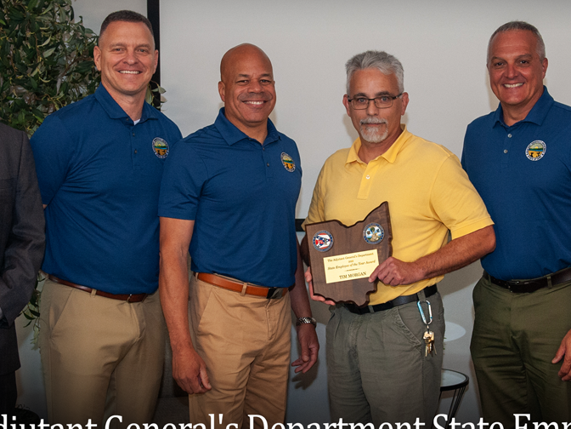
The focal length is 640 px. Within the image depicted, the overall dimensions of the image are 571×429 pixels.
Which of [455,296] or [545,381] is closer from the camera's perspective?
[545,381]

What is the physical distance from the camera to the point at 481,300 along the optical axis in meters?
2.59

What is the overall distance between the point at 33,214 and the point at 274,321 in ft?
3.19

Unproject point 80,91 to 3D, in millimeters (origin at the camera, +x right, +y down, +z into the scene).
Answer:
(-1029, -616, 3279)

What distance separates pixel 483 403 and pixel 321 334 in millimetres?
1314

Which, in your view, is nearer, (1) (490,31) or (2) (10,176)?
(2) (10,176)

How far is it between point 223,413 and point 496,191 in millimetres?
1353

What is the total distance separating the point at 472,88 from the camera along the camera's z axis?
3.58 metres

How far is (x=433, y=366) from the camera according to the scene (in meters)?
2.36

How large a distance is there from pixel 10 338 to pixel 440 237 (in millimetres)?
1604

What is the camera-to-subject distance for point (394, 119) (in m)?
2.42

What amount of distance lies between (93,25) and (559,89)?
2678 mm

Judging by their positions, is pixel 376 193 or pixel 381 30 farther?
pixel 381 30

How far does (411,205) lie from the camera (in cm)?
234

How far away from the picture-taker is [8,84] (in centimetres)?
306

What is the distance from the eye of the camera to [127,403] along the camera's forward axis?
102 inches

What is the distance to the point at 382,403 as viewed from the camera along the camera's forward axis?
231 centimetres

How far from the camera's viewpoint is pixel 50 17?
312 cm

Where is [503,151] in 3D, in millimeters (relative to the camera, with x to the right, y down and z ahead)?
(855, -248, 2494)

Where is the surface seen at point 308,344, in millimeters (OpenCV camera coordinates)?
(102, 562, 2772)

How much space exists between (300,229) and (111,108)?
1392 mm
